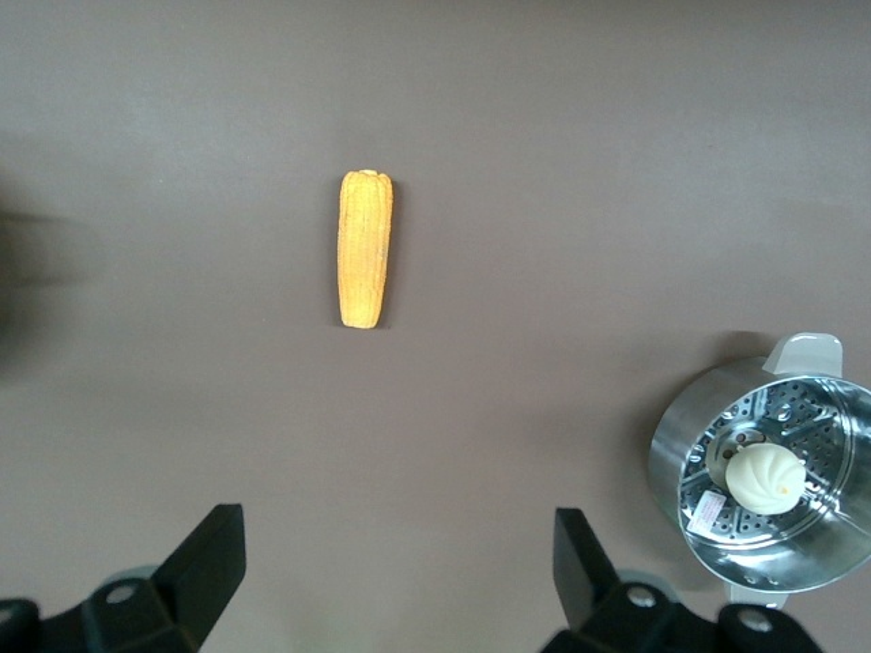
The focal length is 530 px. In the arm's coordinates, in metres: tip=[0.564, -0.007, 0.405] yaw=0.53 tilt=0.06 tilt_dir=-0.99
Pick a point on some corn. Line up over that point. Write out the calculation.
Corn: at (368, 189)
Where the gripper would land: (424, 319)
Gap right in the image ≈ -0.050 m
Gap up in the image ≈ 0.132 m
Image right, in the arm's axes = (cos(yaw), sin(yaw)) = (cos(0.53), sin(0.53)) = (0.863, 0.506)
Image up, in the arm's axes = (-sin(yaw), cos(yaw)) = (-0.506, 0.863)
Move = gap right × image right + gap up × image up = -0.050 × (0.863, 0.506) + 0.132 × (-0.506, 0.863) = (-0.110, 0.089) m
Target = tip + move = (0.564, -0.007) + (-0.110, 0.089) = (0.454, 0.082) m
Distance to move = √((-0.110)² + 0.089²) = 0.141 m
Lined up to begin with (within 0.02 m)? 0.141 ≥ 0.02, so no
